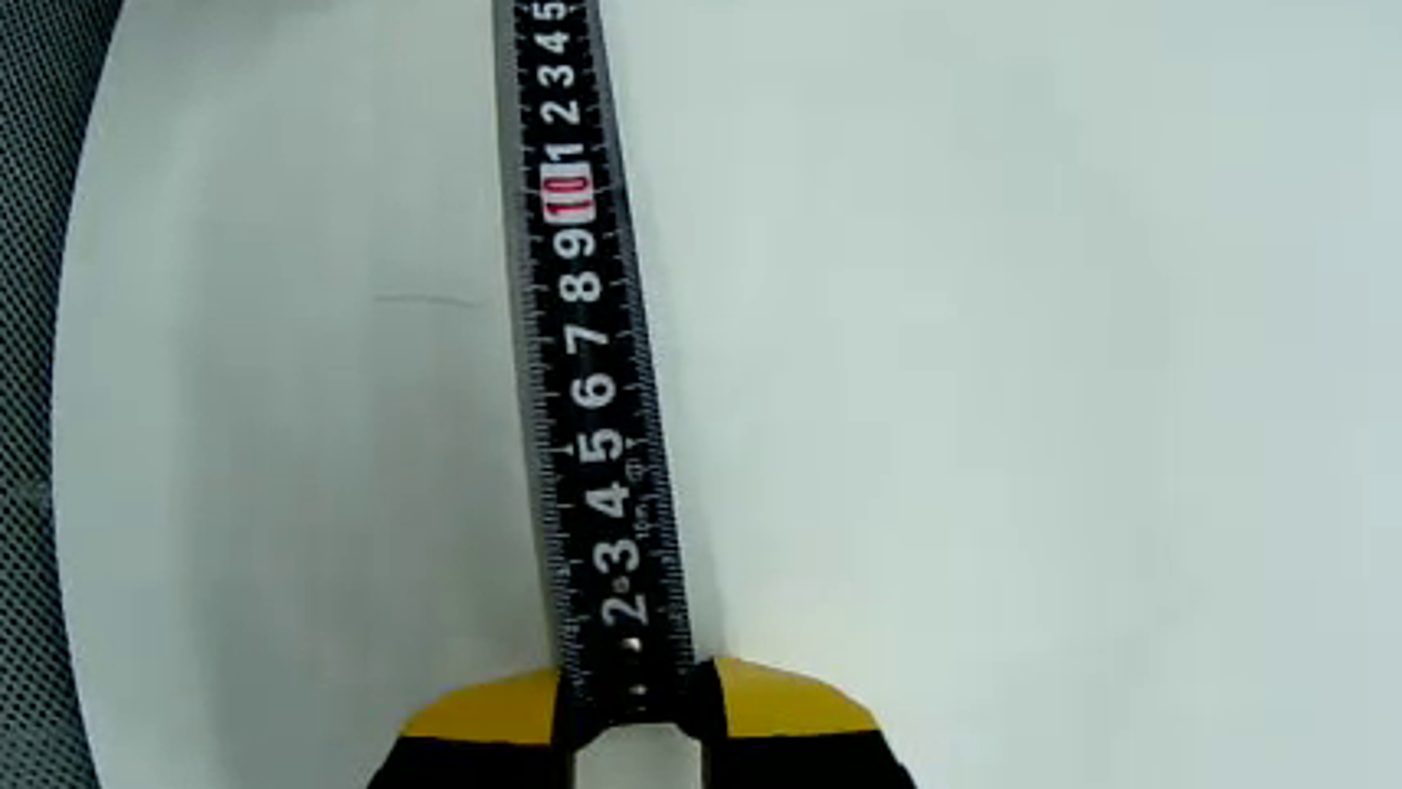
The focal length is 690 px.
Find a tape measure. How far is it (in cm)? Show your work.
Position in the image: (587, 381)
Edge pixels: (516, 287), (636, 269)
Size in the image = √((636 - 516)² + (287 - 269)²) = 121 px
True size ≈ 2.3 cm
Depth = focal length × true size / size in the image = 690 × 2.3 / 121 = 13.1 cm
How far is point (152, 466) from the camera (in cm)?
13.8
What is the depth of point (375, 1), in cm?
16.5
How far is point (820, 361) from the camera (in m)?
0.138
